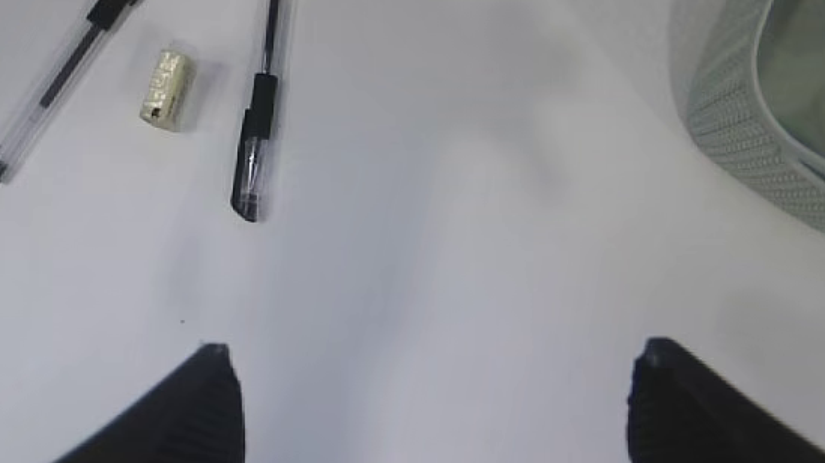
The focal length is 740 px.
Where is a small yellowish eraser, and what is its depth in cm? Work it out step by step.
Location: (172, 74)
Edge pixels: (158, 126), (179, 53)
Span in the image = √((179 - 158)² + (126 - 53)²) = 76 px
True span ≈ 3.4 cm
Distance = focal length · true span / span in the image = 740 · 3.4 / 76 = 33.1 cm
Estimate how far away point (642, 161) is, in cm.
36.0
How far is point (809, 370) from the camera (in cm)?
35.6
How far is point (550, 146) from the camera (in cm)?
35.6
